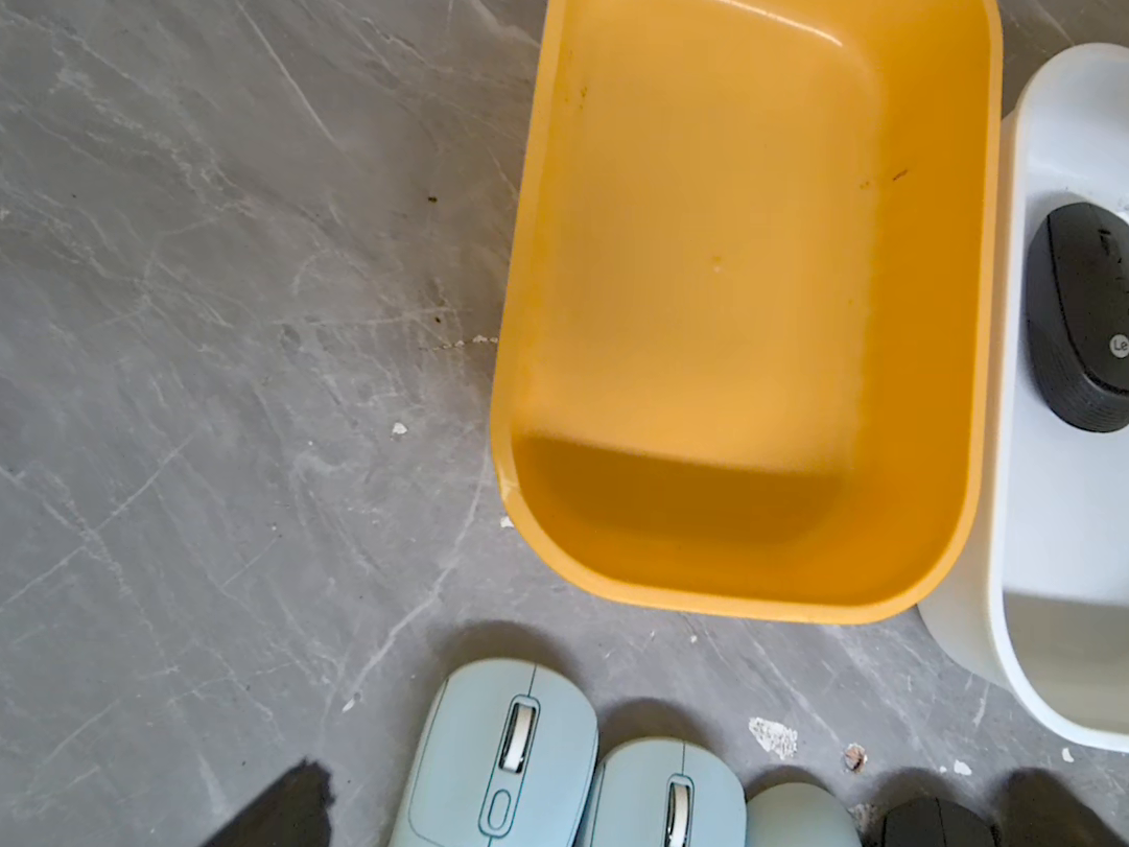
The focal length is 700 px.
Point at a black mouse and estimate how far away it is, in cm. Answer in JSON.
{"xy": [1091, 295], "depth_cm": 29.5}
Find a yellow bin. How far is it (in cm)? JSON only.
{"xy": [744, 421], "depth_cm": 28.3}
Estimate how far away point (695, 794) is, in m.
0.24
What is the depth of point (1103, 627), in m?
0.32
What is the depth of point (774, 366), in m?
0.29
